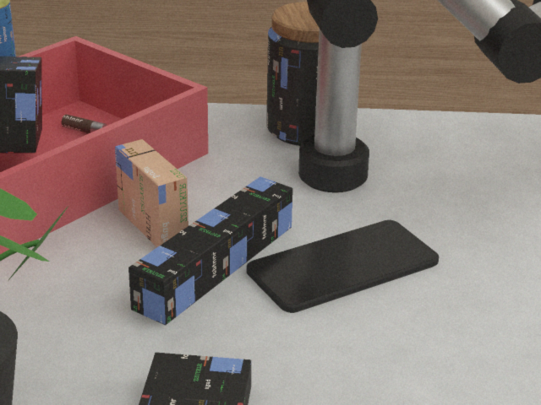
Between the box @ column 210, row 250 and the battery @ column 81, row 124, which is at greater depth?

the battery

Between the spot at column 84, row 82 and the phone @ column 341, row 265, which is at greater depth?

the spot at column 84, row 82

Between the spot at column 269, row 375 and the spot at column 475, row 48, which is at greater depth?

the spot at column 475, row 48

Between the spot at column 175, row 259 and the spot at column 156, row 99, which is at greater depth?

the spot at column 156, row 99

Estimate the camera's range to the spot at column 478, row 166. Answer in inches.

43.3 inches

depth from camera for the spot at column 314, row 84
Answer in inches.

42.9 inches

